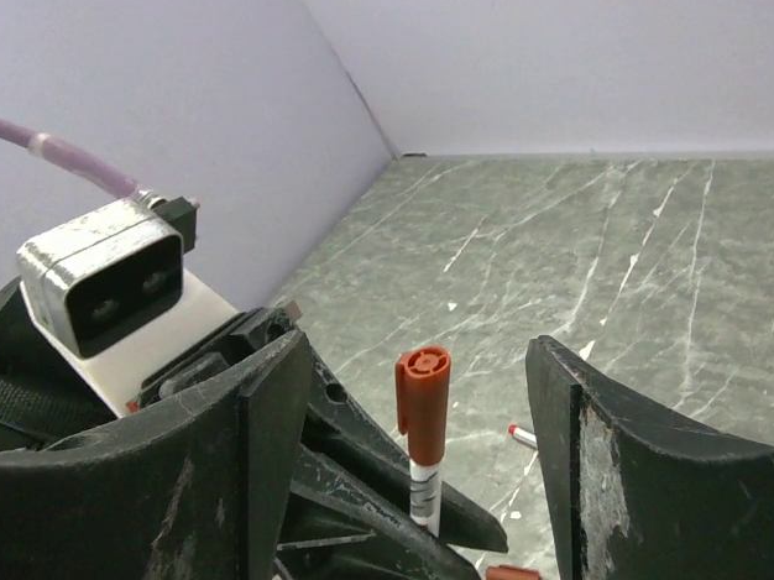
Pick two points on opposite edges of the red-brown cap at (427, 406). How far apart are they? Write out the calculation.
Actual size ≈ 1.4 cm
Opposite edges: (397, 406), (446, 406)
Size in pixels = 446 - 397 = 49 px
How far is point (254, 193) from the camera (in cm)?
79.6
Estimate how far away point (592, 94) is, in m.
0.667
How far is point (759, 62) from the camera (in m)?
0.533
